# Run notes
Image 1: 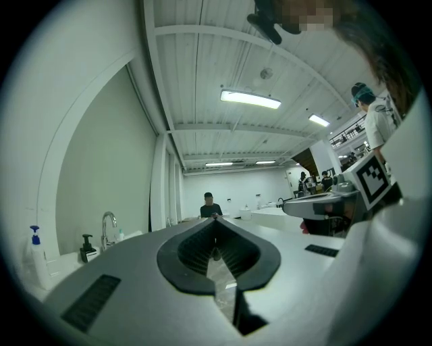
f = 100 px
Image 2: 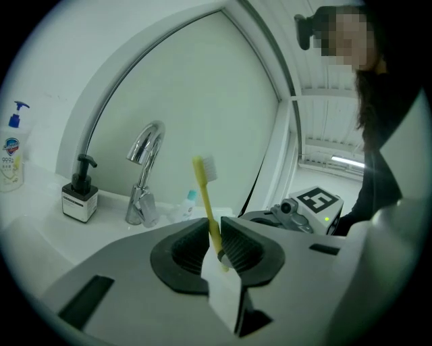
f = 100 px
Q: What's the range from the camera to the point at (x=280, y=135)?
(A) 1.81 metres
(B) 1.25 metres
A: B
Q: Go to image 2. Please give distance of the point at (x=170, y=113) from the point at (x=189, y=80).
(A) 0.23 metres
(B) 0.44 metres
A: A
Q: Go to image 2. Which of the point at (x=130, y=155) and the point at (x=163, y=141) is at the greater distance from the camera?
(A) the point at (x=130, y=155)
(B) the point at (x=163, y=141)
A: B
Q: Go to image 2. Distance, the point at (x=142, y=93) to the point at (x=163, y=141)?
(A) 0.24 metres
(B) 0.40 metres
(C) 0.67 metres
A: A
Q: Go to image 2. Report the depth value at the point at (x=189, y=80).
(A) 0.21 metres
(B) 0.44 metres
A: B
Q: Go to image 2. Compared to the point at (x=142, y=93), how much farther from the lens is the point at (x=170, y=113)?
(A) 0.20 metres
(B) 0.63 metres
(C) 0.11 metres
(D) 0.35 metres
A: C
